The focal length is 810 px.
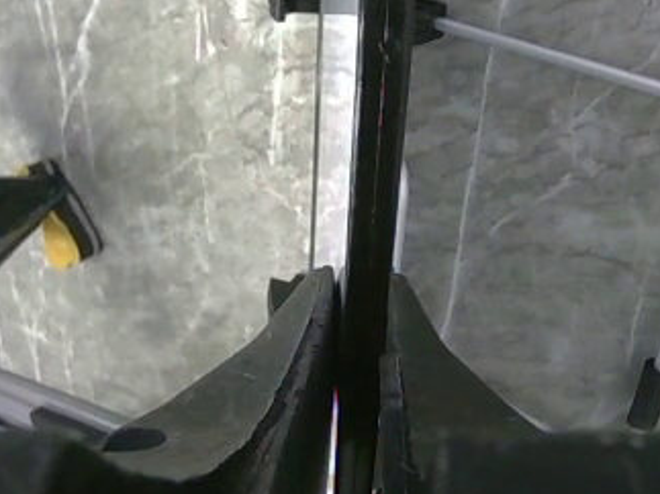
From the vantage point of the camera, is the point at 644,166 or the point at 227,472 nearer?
the point at 227,472

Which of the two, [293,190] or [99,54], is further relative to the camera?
[99,54]

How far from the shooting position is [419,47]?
0.301 metres

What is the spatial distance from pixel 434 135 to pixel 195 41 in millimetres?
140

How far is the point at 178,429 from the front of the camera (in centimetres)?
7.9

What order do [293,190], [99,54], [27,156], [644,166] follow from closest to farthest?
1. [644,166]
2. [293,190]
3. [99,54]
4. [27,156]

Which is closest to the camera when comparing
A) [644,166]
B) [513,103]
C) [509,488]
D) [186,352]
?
[509,488]

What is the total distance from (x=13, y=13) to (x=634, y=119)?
38.8cm

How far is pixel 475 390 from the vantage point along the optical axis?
0.089m

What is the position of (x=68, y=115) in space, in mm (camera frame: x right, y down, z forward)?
(-157, -80, 492)

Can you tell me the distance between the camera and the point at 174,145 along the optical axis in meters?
0.431

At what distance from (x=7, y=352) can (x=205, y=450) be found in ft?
2.290

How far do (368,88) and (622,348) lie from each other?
9.03 inches

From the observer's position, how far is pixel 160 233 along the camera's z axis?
475 mm

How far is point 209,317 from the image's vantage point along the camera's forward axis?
475 mm

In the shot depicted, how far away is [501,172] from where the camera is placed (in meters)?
0.298

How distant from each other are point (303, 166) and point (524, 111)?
0.122 m

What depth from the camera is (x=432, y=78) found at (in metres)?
0.302

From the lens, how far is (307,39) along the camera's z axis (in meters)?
0.338

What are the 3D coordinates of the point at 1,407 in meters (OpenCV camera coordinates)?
(-0.298, 0.145, 0.763)

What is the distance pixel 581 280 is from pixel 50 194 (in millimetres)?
344

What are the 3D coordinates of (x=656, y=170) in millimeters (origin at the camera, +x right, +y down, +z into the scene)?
(108, -25, 256)

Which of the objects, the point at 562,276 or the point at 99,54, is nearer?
the point at 562,276
